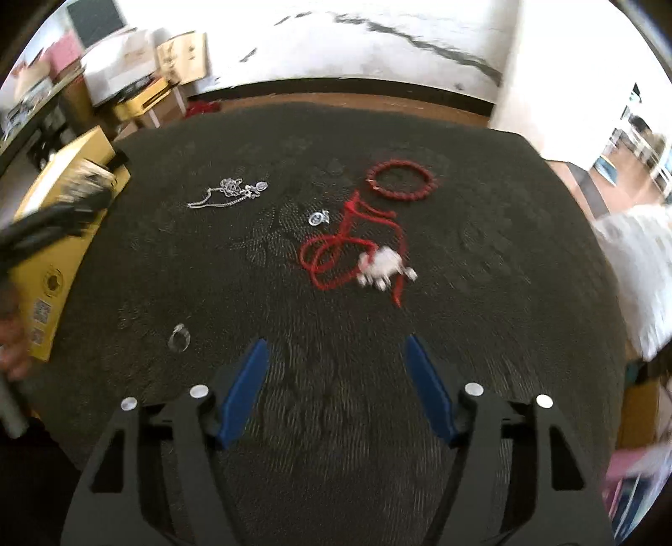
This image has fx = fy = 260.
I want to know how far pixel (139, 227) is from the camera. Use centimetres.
It's roughly 23 cm from the lens.
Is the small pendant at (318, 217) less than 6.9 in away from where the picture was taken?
nope
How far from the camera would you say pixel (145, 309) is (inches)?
Looks like 7 in.
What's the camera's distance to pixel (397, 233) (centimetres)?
Maybe 21 cm.
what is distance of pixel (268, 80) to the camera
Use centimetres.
It's roughly 120 cm from the lens.
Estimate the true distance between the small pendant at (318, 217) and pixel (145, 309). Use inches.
My estimate is 7 in.
